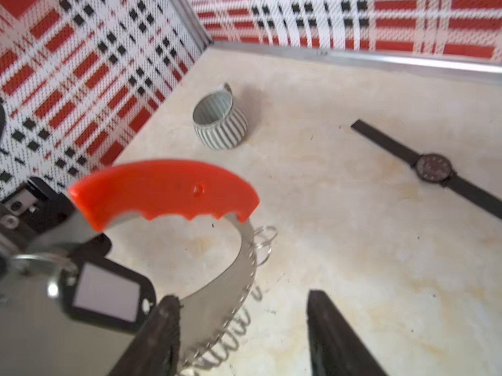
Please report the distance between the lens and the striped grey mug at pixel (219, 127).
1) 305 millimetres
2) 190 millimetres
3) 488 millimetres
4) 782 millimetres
3

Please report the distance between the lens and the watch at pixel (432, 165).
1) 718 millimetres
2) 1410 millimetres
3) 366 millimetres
3

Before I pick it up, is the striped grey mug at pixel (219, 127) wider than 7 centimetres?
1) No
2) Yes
2

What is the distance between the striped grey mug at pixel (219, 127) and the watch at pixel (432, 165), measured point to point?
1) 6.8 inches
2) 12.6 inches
2

